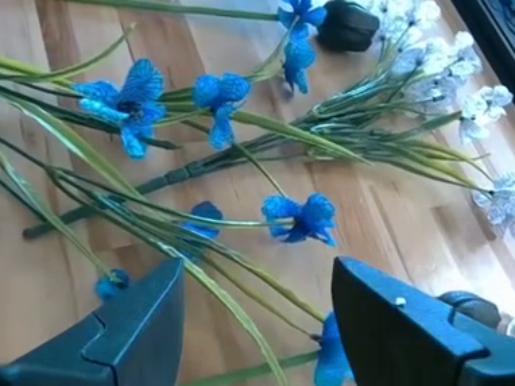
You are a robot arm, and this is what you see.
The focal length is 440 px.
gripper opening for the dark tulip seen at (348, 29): 1.4 inches.
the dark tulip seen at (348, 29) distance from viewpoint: 12.0 inches.
